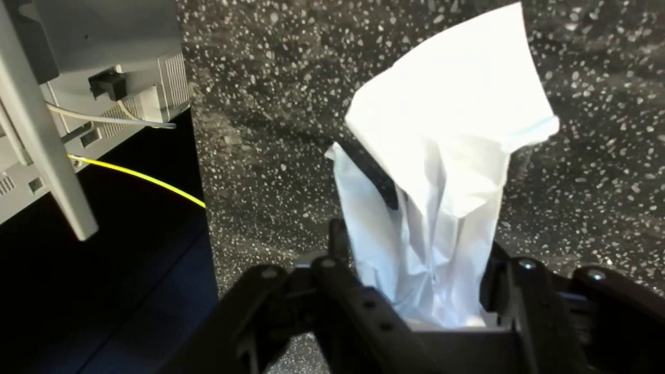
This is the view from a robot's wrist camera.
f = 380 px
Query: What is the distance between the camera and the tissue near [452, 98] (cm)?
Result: Approximately 14.3 cm.
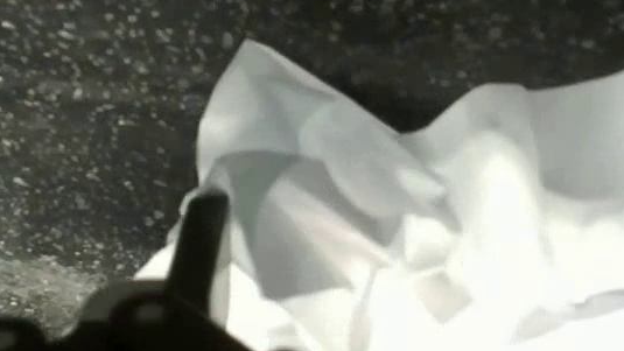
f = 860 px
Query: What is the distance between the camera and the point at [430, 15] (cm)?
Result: Approximately 15.5 cm.
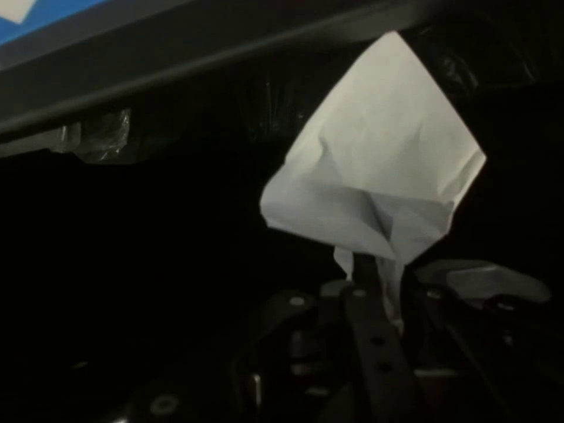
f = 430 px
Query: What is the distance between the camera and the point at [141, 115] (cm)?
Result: Approximately 34.8 cm.
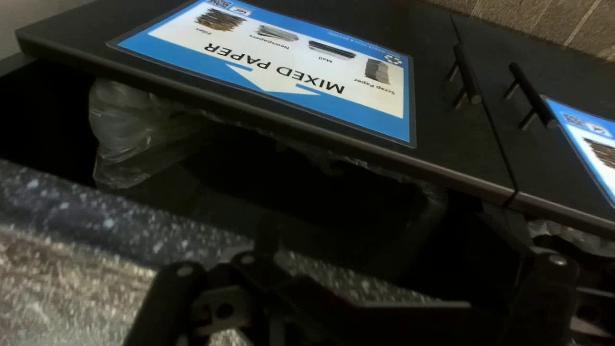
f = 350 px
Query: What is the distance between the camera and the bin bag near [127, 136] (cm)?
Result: Approximately 38.4 cm.
